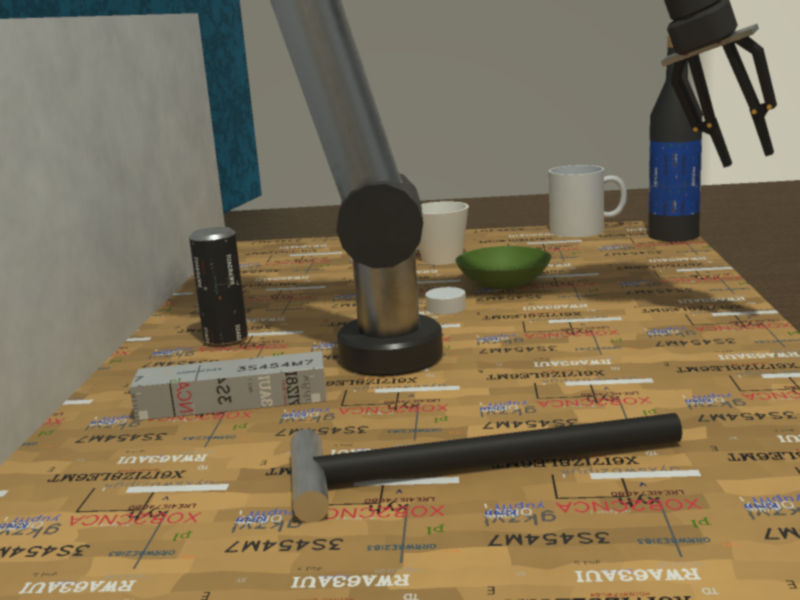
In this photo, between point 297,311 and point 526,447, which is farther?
point 297,311

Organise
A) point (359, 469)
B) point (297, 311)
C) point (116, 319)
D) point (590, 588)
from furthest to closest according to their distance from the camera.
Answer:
point (297, 311) → point (116, 319) → point (359, 469) → point (590, 588)

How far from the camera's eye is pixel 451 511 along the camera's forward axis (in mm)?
700

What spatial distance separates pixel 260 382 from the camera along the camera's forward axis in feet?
2.960

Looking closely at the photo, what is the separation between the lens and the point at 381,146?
3.047 feet

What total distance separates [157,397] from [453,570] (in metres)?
0.392

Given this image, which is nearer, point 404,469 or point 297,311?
point 404,469

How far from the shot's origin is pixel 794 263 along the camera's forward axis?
12.753 ft

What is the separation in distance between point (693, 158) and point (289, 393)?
77.4 cm

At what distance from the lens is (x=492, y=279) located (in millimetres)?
1206

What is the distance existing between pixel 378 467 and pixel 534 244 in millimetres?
776

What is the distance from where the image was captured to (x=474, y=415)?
0.861m

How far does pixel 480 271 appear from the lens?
3.945 feet

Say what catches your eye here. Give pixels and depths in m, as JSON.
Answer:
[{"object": "can", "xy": [218, 286], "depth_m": 1.066}, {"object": "hammer", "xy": [460, 454], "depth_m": 0.748}]

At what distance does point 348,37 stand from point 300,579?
0.522m

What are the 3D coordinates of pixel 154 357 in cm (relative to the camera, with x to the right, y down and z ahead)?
(-28.4, 6.6, 107.2)

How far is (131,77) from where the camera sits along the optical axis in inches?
47.06

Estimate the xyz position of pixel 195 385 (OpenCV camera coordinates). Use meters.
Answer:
(-0.198, 0.083, 0.897)
